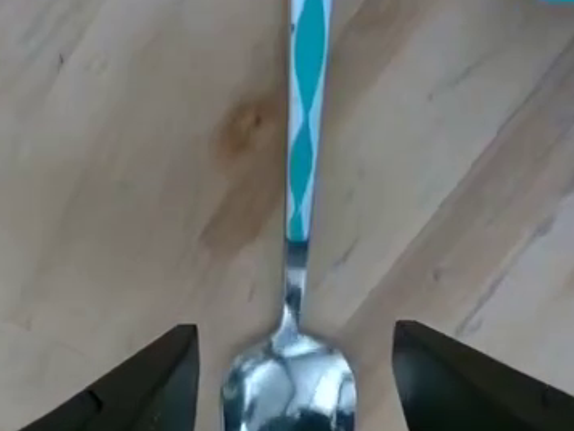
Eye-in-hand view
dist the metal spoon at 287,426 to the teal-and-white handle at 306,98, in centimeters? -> ~7.8cm
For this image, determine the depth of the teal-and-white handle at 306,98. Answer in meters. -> It's roughly 0.115m from the lens.
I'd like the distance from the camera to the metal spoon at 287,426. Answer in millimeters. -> 126mm.
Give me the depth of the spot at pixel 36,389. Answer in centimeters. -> 12.9cm or so.
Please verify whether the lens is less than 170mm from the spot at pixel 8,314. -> yes
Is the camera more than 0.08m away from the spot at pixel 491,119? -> yes
